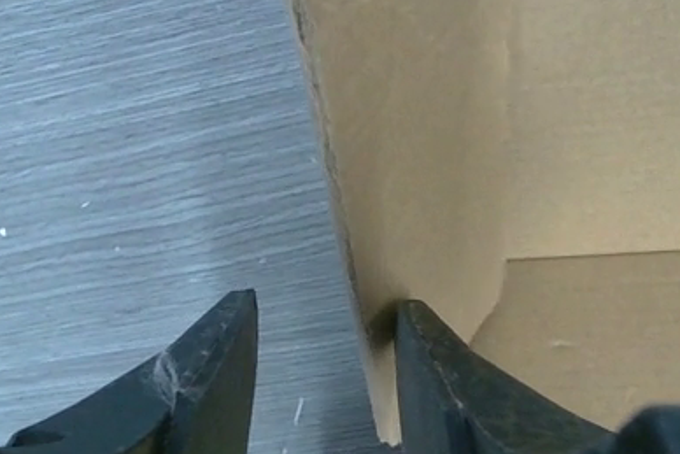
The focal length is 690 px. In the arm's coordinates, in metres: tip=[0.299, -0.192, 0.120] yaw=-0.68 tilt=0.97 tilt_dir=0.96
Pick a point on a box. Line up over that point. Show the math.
Box: at (595, 21)
Spot straight below the gripper: (349, 294)
Offset right in the image ≈ 0.088 m
Offset up in the image ≈ 0.099 m
Image right, in the arm's axes = (cos(yaw), sin(yaw)) = (cos(-0.68), sin(-0.68)) = (0.778, -0.629)
Image up, in the arm's axes = (-sin(yaw), cos(yaw)) = (0.629, 0.778)
Move = offset right × image right + offset up × image up = 0.088 × (0.778, -0.629) + 0.099 × (0.629, 0.778) = (0.131, 0.022) m
New position = tip + move = (0.299, -0.192) + (0.131, 0.022) = (0.430, -0.170) m
Length of the move = √(0.131² + 0.022²) = 0.133 m
Already lined up (within 0.02 m)? 0.133 ≥ 0.02, so no
